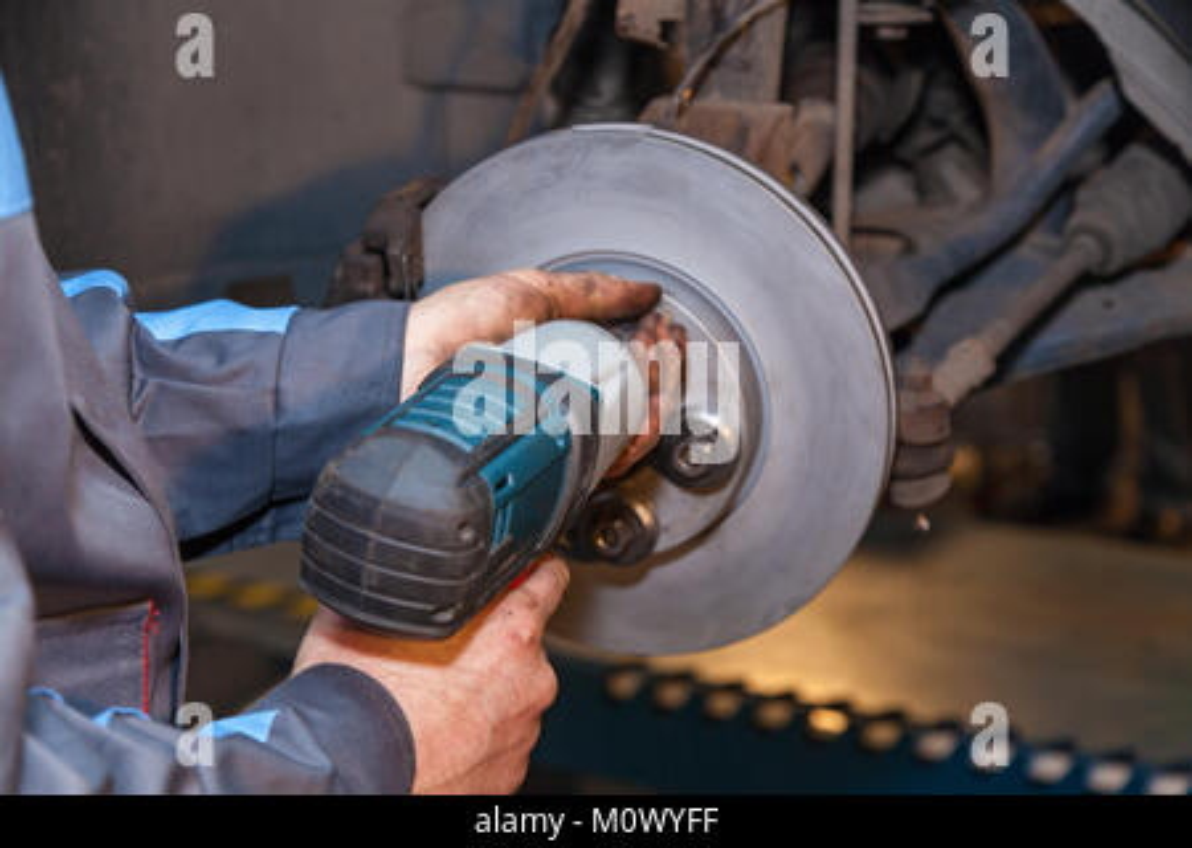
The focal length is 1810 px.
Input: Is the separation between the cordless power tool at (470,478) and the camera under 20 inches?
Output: nope
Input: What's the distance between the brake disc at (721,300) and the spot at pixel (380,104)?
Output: ~14.0 inches
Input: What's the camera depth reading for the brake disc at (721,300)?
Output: ~41.8 inches
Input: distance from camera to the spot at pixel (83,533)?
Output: ~35.4 inches
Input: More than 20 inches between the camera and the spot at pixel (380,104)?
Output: yep
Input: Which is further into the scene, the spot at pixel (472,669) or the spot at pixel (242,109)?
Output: the spot at pixel (242,109)
